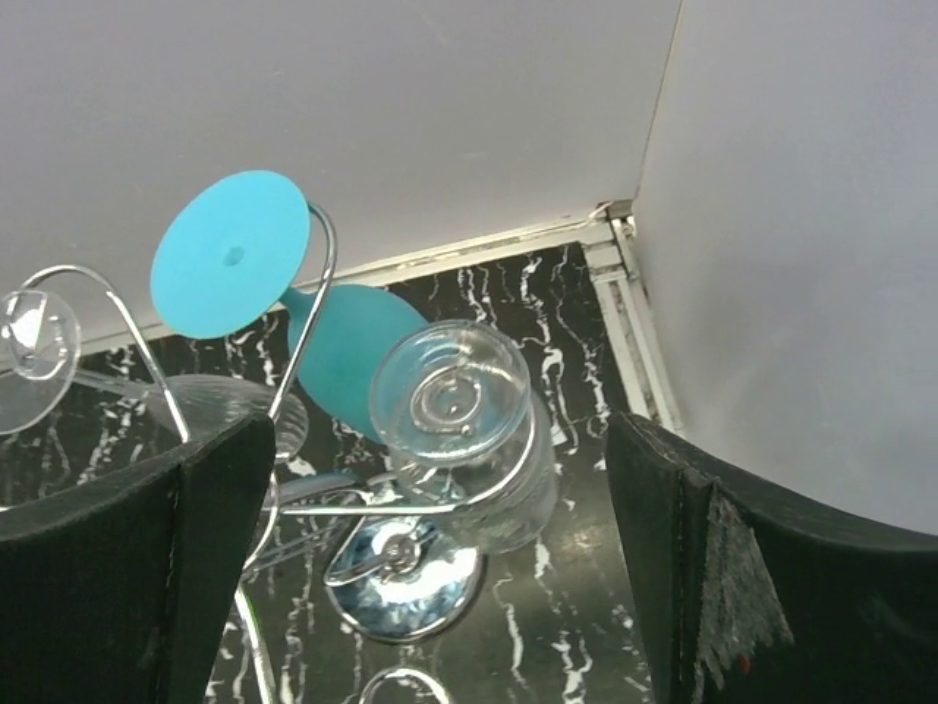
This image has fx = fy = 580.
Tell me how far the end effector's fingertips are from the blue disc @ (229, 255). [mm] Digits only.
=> 133
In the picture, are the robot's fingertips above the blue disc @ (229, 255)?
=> no
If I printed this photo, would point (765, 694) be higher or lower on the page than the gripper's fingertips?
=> lower
